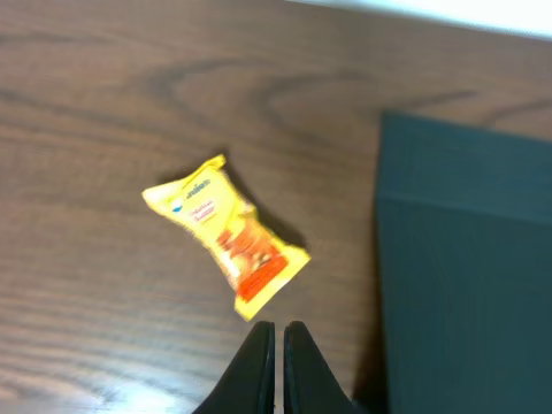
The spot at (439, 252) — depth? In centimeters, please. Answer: 29.9 cm
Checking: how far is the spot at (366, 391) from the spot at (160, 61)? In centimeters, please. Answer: 32.1 cm
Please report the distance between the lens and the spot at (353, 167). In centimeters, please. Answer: 32.2 cm
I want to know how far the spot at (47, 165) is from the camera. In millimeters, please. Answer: 296 mm
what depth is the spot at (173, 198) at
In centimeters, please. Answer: 28.1 cm
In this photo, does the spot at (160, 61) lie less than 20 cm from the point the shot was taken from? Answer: no
